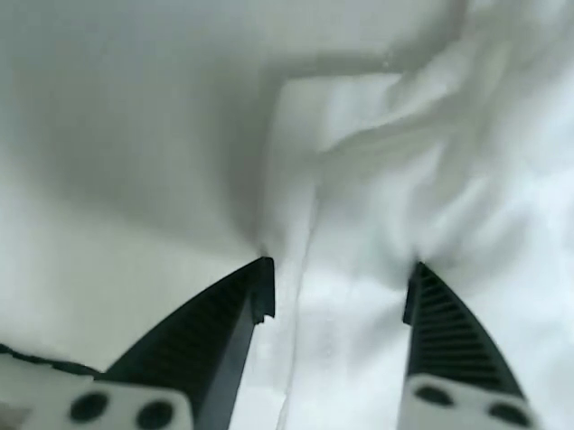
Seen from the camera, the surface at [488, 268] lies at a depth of 4.8 inches.
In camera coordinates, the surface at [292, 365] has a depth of 5.8 inches.
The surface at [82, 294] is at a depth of 5.4 inches.
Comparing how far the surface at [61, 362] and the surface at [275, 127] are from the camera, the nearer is the surface at [275, 127].
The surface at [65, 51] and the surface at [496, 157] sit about 4.5 inches from each other.
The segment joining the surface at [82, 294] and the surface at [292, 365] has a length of 3.0 inches.
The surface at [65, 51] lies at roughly 4.0 inches from the camera.
